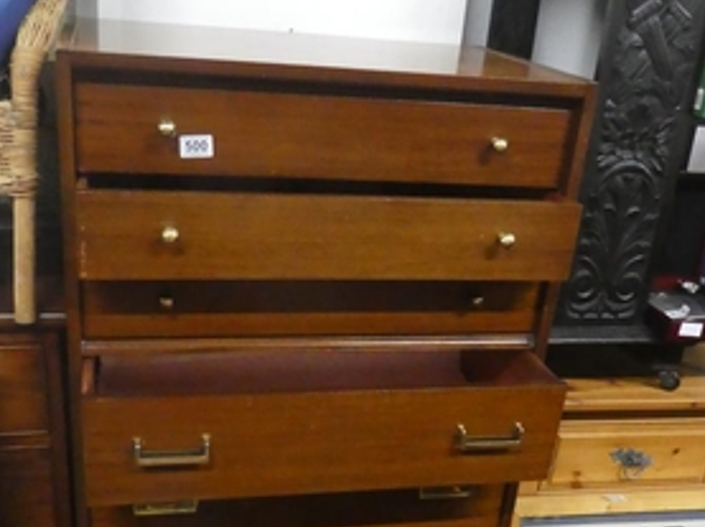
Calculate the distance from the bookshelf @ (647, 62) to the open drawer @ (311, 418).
Around 0.74 m.
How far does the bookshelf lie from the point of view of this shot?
Around 1.76 m.
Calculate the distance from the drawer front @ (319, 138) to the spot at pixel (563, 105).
Around 0.35 m.
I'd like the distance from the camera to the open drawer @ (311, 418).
Around 1.64 m.
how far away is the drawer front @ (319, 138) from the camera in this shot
Around 1.54 m.
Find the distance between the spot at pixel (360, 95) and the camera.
Around 1.55 m.
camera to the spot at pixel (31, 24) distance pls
Around 1.51 m.
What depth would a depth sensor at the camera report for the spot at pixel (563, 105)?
Around 1.62 m.
